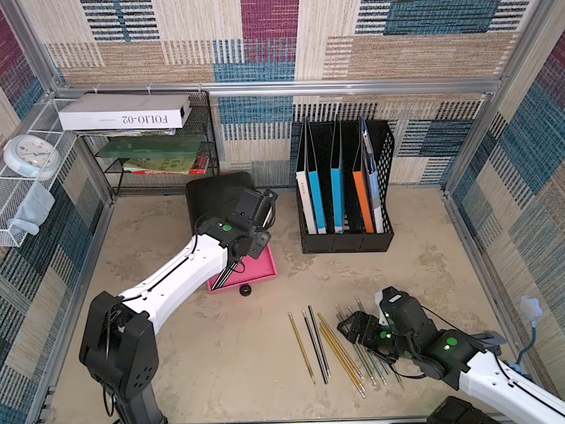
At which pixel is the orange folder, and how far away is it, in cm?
(358, 176), 86.7 cm
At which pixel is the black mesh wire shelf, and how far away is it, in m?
(130, 162), 1.016 m
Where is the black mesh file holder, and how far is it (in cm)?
(381, 132), 105.2 cm
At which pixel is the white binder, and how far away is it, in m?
(304, 188), 0.882 m
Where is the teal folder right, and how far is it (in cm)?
(337, 171), 84.2 cm
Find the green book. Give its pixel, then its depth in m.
(180, 145), 1.045 m
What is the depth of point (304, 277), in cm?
101.9
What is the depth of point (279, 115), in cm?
105.2
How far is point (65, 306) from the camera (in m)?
1.008
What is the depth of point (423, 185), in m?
1.269
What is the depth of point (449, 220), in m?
1.153
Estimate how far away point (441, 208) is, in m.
1.193
